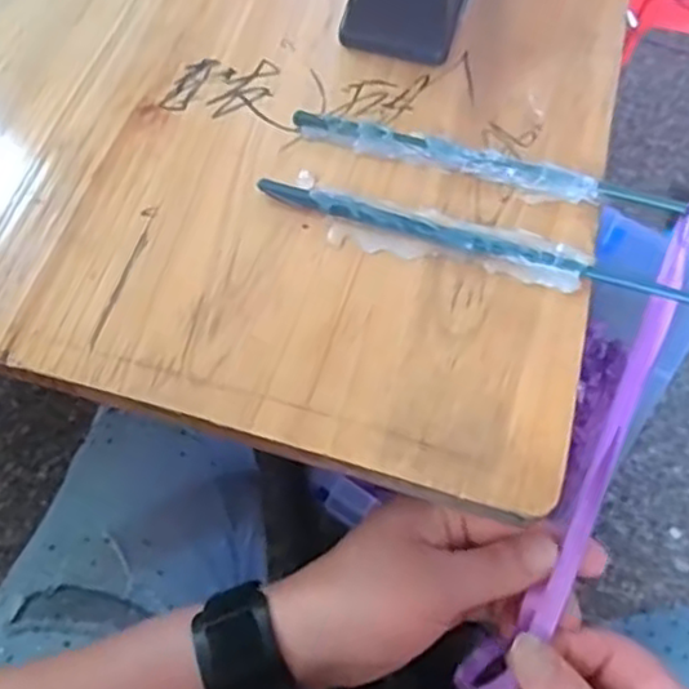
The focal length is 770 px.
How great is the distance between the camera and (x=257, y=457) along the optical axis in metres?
0.72

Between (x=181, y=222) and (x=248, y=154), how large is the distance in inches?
2.02

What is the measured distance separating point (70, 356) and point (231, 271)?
8.0 cm

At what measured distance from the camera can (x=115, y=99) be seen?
39.7 cm

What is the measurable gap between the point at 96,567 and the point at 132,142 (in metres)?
0.30

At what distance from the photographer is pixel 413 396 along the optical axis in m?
0.33

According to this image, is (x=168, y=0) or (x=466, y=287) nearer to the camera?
(x=466, y=287)

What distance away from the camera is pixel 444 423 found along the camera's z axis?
1.052 ft

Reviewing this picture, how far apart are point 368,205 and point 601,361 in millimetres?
730

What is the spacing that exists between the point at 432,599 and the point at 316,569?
5.3 cm

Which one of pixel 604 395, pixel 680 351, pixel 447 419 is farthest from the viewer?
pixel 604 395

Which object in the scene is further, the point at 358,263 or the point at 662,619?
the point at 662,619

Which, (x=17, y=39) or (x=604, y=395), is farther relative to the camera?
(x=604, y=395)

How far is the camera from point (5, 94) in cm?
39.9

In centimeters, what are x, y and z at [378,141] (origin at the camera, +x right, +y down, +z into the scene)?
(1.7, -10.2, 38.0)

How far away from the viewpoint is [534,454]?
31.7cm

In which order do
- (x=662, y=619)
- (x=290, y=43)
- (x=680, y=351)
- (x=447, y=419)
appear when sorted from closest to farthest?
(x=447, y=419) → (x=290, y=43) → (x=662, y=619) → (x=680, y=351)

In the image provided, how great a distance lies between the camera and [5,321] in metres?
0.34

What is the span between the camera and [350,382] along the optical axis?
32.6 centimetres

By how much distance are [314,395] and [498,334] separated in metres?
0.09

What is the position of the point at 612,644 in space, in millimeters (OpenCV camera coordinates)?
(114, 127, 351)

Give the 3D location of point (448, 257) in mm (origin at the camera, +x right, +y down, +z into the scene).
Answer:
(47, -40, 354)

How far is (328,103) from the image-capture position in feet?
1.30
